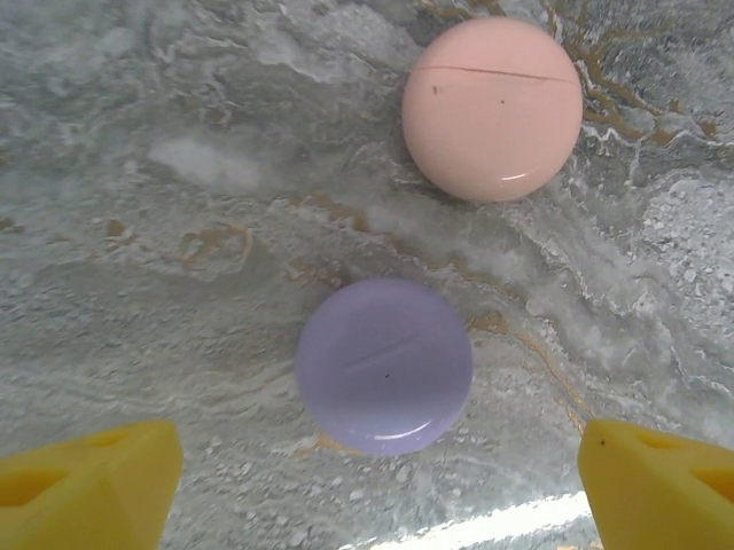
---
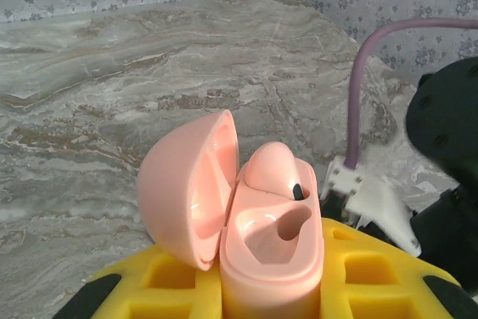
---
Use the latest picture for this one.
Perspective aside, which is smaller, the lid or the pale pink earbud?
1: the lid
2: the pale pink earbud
2
